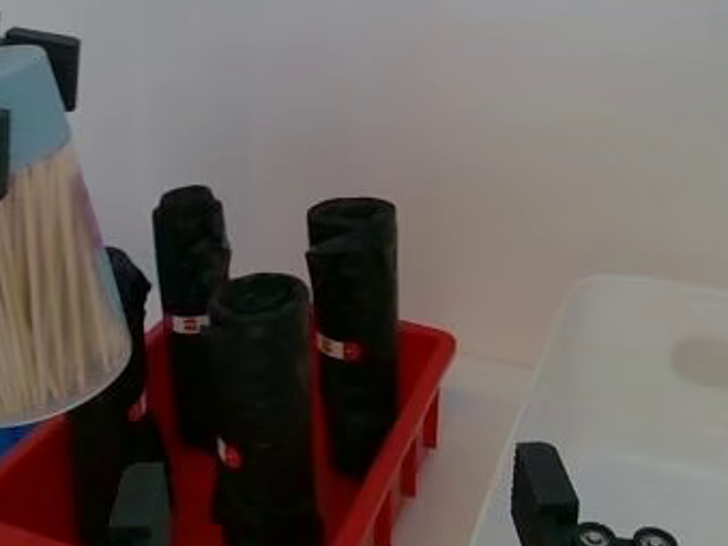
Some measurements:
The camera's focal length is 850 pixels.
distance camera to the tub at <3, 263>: 179 mm
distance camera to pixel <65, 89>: 214 mm
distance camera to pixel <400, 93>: 554 mm
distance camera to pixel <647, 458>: 506 mm
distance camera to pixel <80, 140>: 661 mm
